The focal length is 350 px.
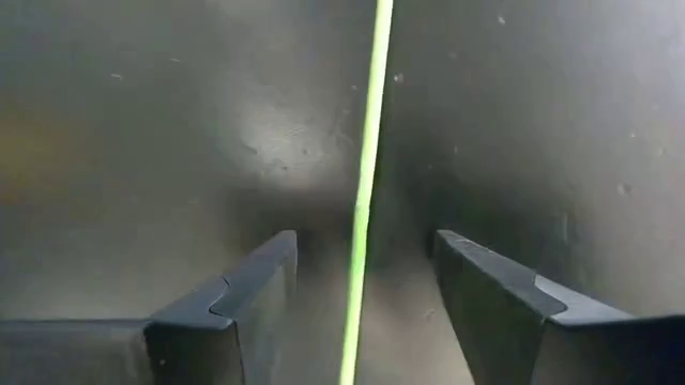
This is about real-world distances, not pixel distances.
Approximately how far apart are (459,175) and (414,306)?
0.157 ft

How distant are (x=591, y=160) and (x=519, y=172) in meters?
0.022

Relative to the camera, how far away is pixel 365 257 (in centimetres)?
12.2

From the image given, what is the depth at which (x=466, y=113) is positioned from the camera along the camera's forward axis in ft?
0.375

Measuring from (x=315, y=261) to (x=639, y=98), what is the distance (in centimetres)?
11.7

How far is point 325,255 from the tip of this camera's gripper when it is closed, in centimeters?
2.2

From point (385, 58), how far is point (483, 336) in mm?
87

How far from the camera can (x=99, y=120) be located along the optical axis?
0.424 ft

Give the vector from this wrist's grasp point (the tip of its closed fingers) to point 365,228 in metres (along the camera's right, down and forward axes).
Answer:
(-0.002, -0.006, 0.012)

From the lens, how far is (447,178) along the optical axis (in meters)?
0.117

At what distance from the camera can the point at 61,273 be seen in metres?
0.137

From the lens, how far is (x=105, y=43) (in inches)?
4.96

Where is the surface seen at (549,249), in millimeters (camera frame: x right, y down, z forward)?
(69, 19, 115)

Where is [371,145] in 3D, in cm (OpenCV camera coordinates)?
(1.1, -1.6, 11.8)

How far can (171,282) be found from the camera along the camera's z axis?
0.433ft

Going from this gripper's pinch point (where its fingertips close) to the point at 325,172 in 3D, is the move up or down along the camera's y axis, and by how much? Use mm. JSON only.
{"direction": "up", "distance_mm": 25}

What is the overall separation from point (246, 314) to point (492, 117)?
0.096m

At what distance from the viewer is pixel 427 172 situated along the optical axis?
118 mm

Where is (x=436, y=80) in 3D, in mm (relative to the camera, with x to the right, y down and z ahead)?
(31, -37, 114)

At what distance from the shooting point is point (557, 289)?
2.70 inches

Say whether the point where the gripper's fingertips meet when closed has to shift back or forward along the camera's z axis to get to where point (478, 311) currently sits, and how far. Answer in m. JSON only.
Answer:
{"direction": "back", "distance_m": 0.029}
